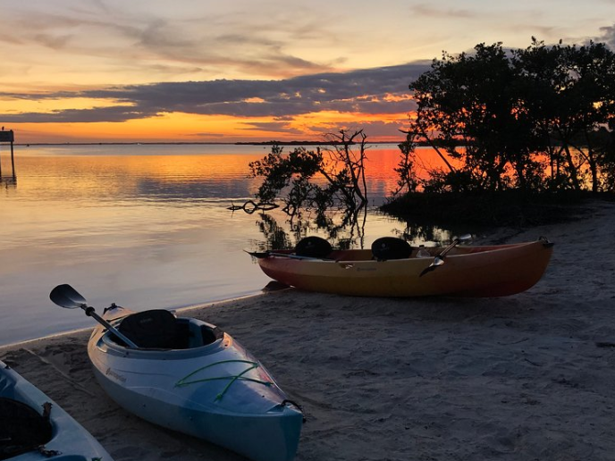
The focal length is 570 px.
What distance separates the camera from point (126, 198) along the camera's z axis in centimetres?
2992

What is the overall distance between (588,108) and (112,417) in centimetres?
1925

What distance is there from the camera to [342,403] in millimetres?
5264

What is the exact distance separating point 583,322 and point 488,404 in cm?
280

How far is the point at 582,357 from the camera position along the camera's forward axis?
19.2 feet

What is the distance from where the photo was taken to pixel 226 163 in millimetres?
76893

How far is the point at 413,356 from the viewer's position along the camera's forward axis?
20.8 feet

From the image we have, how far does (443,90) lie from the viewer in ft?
66.0

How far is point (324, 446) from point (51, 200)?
2761 centimetres

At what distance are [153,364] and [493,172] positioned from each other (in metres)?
17.5

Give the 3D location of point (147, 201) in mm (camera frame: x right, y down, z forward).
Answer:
(-7830, -1422, 28593)

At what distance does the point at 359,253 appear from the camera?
10.2 meters

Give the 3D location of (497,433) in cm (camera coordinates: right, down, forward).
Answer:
(150, 160, 442)

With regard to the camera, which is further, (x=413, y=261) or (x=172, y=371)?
(x=413, y=261)

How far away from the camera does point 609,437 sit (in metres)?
4.22

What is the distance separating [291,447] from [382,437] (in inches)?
40.6

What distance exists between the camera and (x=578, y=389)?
5110 millimetres

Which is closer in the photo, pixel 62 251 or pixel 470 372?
pixel 470 372

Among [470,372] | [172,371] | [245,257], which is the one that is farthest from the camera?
[245,257]

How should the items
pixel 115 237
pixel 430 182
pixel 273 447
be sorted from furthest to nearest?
pixel 430 182
pixel 115 237
pixel 273 447

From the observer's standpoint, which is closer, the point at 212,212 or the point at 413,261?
the point at 413,261

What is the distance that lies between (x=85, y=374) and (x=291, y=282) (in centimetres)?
451

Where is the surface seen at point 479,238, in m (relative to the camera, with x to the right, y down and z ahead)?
(4.70, 0.23, 15.36)
